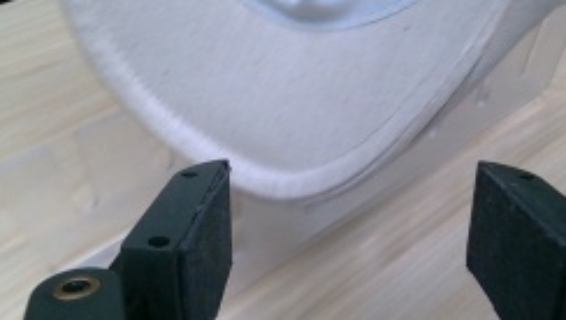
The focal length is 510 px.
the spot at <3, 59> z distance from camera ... 14.8 in
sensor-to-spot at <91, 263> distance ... 9.4 in
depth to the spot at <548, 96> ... 12.3 in
